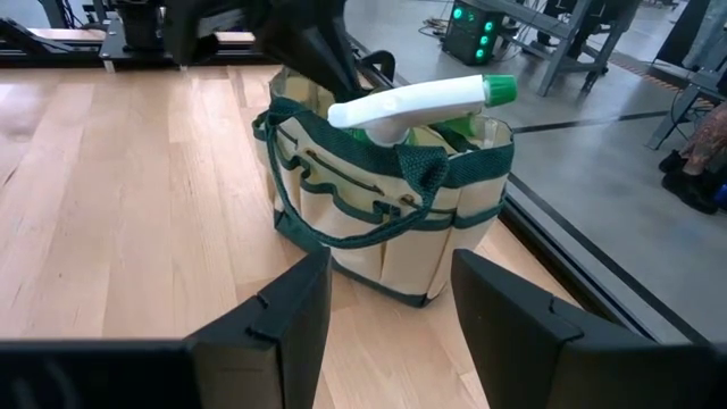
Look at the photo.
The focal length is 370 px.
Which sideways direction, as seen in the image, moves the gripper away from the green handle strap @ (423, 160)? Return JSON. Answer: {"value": "left"}
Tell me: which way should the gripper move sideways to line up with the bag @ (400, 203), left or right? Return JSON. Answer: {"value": "right"}
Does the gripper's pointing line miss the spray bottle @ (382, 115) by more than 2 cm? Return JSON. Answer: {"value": true}
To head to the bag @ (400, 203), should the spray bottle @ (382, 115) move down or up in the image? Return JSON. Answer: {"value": "down"}
